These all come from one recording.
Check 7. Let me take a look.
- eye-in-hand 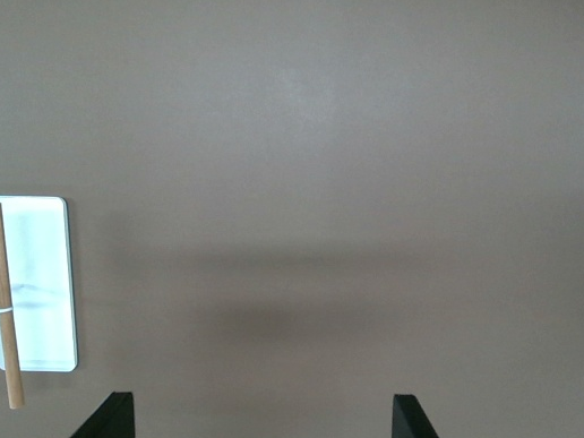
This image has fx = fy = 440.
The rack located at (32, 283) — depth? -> 57.5 centimetres
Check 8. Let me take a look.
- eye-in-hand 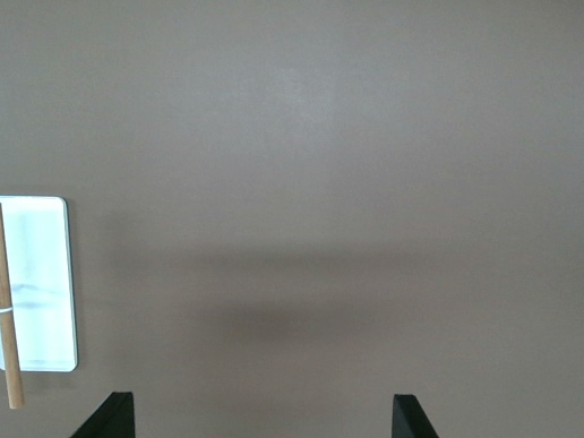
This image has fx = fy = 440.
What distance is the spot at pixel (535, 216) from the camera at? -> 56.3 centimetres
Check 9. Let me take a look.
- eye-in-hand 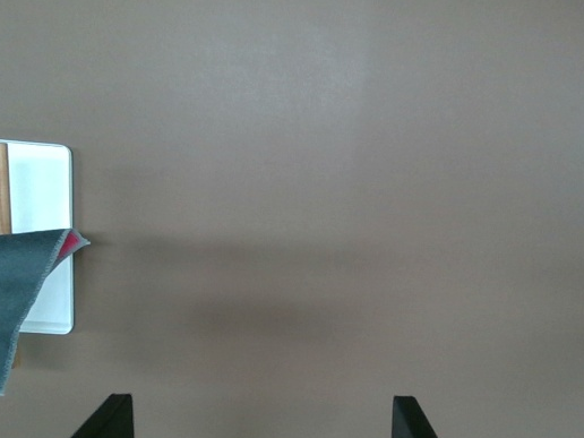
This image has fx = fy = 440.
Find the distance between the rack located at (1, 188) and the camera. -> 43.0 centimetres
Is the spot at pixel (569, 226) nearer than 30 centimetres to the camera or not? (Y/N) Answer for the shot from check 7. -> N
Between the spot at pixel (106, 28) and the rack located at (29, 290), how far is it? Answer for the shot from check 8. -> 35.0 centimetres
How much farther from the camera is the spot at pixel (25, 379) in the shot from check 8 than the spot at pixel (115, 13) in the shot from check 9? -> 9.2 centimetres
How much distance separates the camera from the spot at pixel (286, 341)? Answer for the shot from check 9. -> 58.1 centimetres
